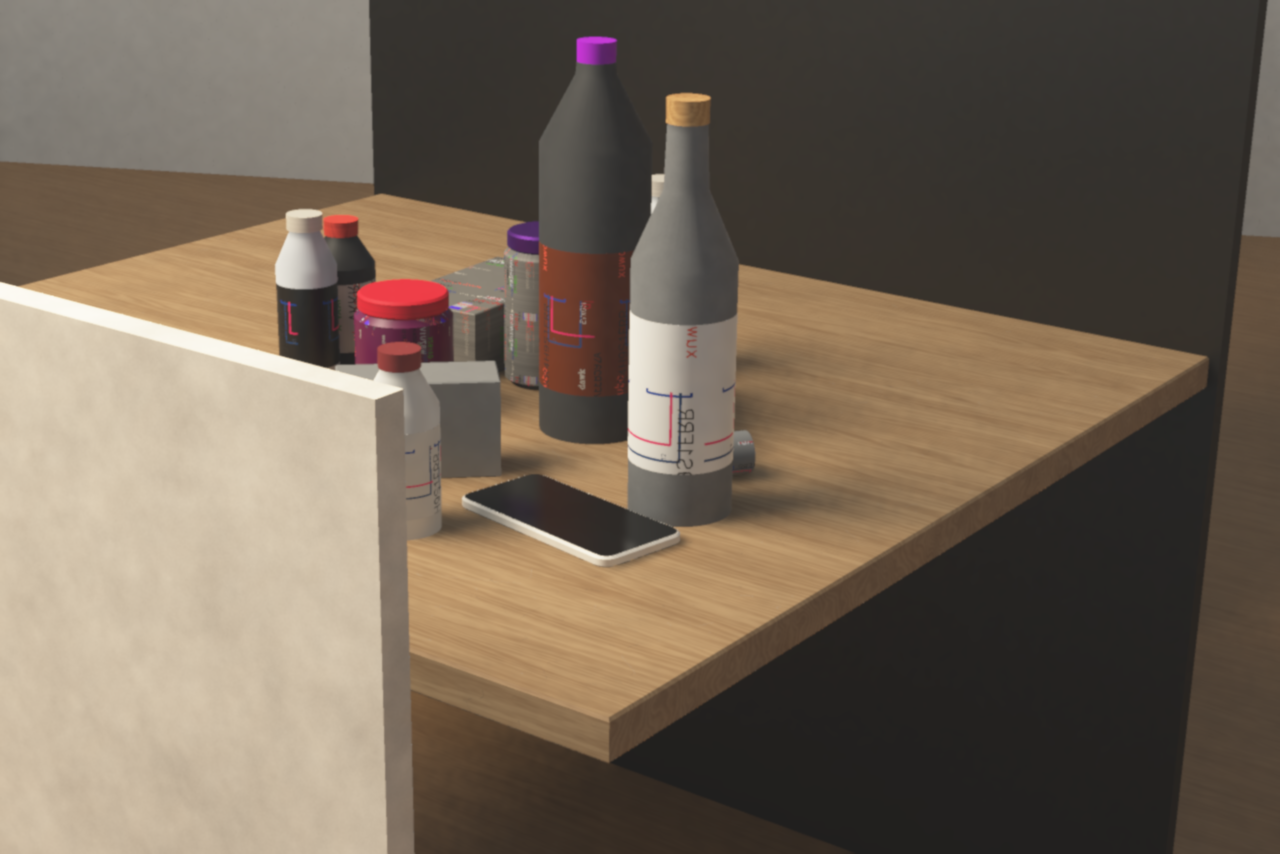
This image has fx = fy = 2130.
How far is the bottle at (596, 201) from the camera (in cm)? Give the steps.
Real span ≈ 31.6 cm
Edge pixels: (596, 37), (596, 444)
Span in the image = 444 − 37 = 407 px
Distance from the camera = focal length × real span ÷ span in the image = 2130 × 31.6 ÷ 407 = 165.4 cm
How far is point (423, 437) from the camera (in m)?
1.469
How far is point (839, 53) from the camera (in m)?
2.072
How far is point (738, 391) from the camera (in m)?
1.812
